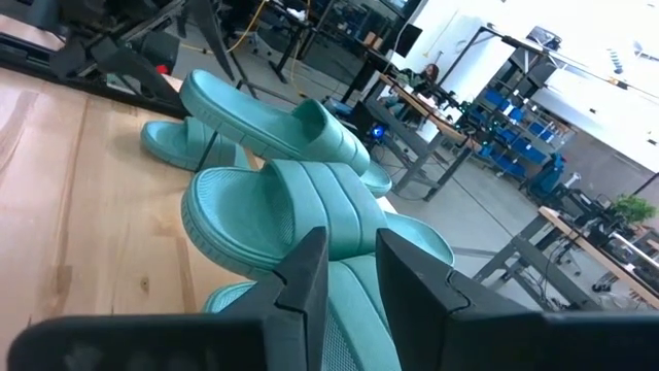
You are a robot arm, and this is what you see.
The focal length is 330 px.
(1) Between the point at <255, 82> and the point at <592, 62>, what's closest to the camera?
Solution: point at <255, 82>
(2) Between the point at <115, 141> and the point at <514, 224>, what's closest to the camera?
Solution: point at <115, 141>
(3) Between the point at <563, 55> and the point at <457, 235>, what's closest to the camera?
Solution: point at <457, 235>
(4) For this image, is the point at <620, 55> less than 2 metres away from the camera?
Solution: no
